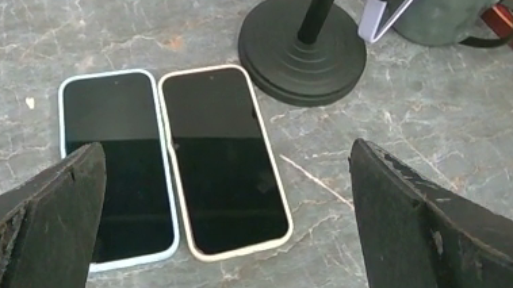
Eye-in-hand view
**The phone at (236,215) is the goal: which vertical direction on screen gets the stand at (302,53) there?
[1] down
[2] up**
[1]

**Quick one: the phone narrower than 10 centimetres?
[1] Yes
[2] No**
[1]

